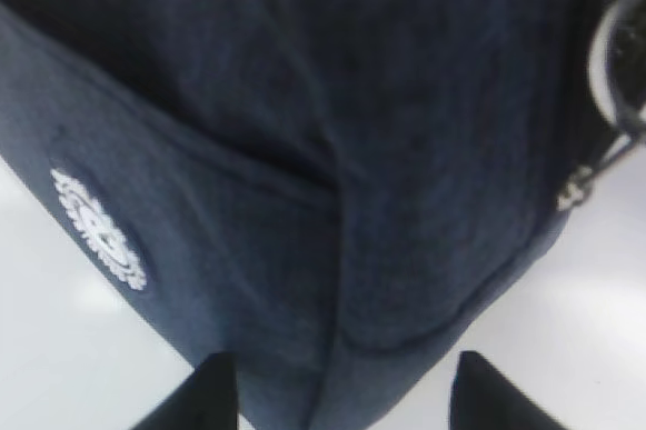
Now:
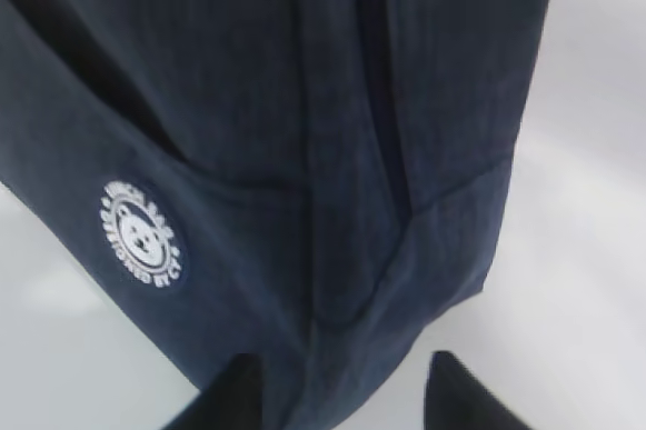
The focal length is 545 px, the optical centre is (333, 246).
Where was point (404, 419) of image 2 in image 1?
hidden
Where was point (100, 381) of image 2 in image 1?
[112, 390]
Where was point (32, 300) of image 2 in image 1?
[22, 310]
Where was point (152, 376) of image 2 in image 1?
[169, 376]
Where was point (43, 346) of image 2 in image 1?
[43, 360]
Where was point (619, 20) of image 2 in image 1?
out of view
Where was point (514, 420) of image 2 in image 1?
on the gripper
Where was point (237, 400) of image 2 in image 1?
on the gripper
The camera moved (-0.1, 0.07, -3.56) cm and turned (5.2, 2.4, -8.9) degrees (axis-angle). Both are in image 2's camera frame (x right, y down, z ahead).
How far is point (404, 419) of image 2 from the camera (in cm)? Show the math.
Match in image 1: hidden, so can't triangulate
Estimated depth ≈ 22.3 cm
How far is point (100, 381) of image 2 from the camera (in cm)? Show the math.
Match in image 1: (112, 390)
Lens distortion: small
Corrected for the turn = (112, 390) rotated by (-5.2, -2.4, 8.9) degrees = (54, 408)
Shift in x = 54 - 100 = -46 px
Pixels from centre = 54 - 333 = -279 px
Depth = (focal length * move right - pixels from centre * move ahead) / shift = (545 * (-0.1) - (-279) * (-3.56)) / (-46) = (-54.5 - 993.24) / (-46) = -1047.74 / (-46) = 22.8 cm
